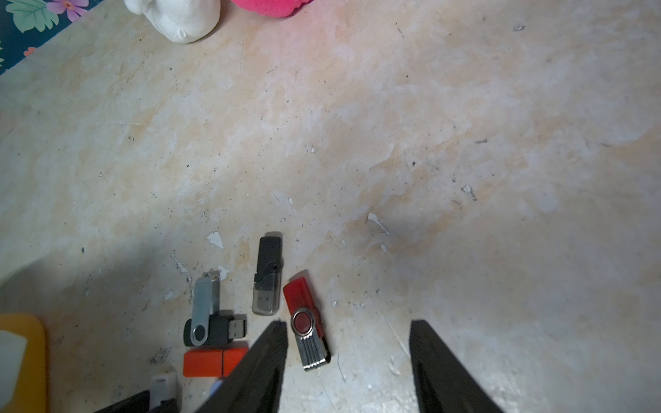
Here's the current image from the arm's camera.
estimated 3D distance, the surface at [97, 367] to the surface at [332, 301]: 0.238 metres
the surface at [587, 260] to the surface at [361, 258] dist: 0.131 metres
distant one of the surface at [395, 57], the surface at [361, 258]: the surface at [395, 57]
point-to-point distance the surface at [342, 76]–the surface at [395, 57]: 0.047 metres
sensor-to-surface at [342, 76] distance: 0.206 metres
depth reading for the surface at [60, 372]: 0.227 metres
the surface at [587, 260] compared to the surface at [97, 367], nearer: the surface at [587, 260]
